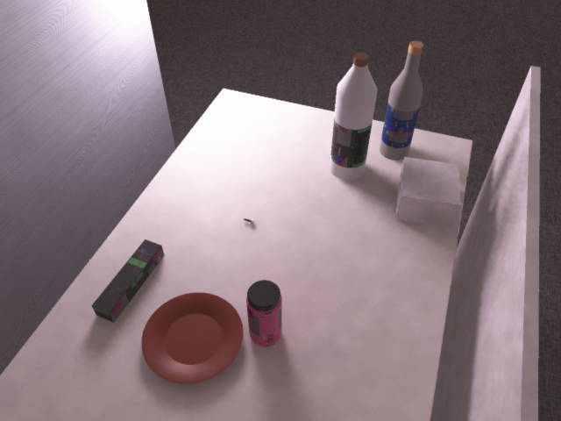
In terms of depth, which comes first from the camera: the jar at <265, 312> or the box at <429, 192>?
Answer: the jar
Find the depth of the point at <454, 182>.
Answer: 1.117 m
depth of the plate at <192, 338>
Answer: 0.934 m
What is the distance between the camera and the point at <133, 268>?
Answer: 1.004 m
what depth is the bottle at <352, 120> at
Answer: 1.103 m
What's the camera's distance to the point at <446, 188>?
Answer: 1.106 m
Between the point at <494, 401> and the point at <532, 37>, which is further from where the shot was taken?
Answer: the point at <532, 37>
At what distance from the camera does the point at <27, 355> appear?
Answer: 0.914 m
